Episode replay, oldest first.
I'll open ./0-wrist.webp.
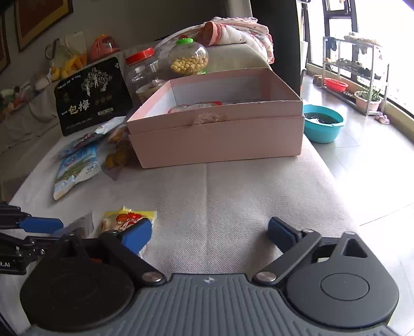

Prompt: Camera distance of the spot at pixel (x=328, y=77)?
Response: about 2186 millimetres

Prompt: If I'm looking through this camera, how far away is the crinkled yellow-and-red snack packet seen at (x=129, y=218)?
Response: about 157 millimetres

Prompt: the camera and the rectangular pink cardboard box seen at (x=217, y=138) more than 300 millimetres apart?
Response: nope

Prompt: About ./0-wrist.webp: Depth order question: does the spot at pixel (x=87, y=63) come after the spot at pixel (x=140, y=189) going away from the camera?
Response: yep

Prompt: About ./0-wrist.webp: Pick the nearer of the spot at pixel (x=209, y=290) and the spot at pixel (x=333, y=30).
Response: the spot at pixel (x=209, y=290)

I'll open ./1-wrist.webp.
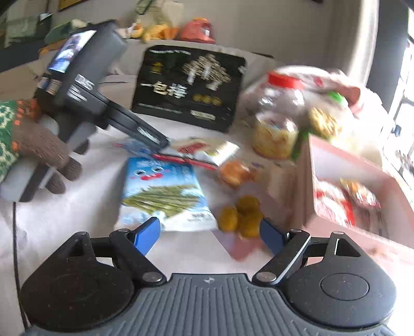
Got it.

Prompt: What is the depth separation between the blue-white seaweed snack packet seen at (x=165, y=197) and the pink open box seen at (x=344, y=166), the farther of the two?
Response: about 71 millimetres

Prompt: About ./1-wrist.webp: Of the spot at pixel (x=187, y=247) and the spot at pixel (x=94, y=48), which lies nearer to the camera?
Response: the spot at pixel (x=94, y=48)

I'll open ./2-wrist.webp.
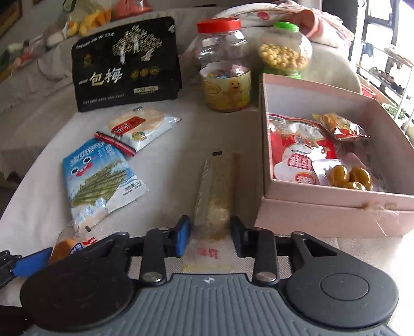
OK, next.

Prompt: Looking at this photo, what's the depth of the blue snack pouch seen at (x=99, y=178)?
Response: about 193 millimetres

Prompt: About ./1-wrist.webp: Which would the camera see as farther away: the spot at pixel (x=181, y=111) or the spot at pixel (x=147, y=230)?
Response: the spot at pixel (x=181, y=111)

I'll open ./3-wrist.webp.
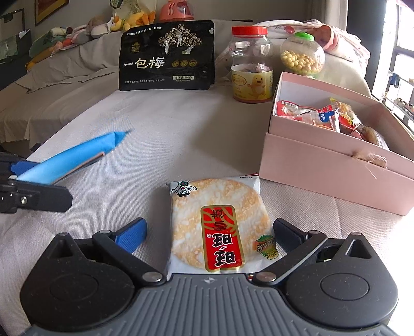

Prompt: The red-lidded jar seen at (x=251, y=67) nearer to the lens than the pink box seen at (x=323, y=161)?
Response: nope

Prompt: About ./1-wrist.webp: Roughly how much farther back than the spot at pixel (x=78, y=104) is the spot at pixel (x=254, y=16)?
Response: about 727 millimetres

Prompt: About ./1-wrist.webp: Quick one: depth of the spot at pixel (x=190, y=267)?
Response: about 155 millimetres

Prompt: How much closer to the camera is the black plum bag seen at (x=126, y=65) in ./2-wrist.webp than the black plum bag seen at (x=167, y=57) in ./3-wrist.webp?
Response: 71 millimetres

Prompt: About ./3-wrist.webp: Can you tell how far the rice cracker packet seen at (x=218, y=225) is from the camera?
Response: about 133 millimetres

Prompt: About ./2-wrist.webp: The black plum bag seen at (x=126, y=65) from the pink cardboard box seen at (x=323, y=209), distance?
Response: about 376 millimetres

